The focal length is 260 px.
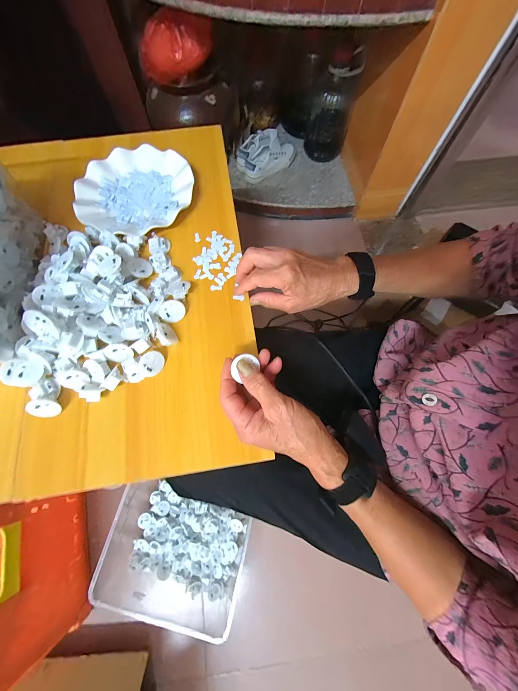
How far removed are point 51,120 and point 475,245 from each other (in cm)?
151.8

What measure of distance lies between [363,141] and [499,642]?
1356 mm

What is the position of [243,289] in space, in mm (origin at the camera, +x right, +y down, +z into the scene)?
(-20, -75, 346)

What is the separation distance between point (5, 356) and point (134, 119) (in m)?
1.207

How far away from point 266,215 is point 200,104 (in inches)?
16.30

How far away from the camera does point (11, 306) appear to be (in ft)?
1.091

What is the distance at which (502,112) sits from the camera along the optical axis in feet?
3.873

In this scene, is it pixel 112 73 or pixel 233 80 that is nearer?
pixel 112 73

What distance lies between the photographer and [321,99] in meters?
0.934

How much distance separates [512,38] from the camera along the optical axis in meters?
0.580

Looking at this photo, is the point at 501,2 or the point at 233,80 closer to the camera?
the point at 501,2

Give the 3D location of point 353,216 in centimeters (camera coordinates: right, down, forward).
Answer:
(39.4, -53.4, 107.3)

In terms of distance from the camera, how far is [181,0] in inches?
23.58

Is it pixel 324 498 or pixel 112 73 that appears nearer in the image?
pixel 324 498

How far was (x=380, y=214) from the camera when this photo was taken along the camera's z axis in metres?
1.045

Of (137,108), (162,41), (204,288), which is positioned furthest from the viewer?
(137,108)

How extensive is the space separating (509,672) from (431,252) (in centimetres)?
38.8

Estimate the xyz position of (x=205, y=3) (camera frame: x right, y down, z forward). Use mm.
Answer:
(-123, -783, 593)

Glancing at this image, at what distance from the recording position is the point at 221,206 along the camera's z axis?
0.437 metres

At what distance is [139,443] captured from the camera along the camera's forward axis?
0.979ft

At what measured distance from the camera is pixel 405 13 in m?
0.559

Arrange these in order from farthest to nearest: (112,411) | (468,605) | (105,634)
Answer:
1. (105,634)
2. (112,411)
3. (468,605)

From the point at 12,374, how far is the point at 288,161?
118.3cm
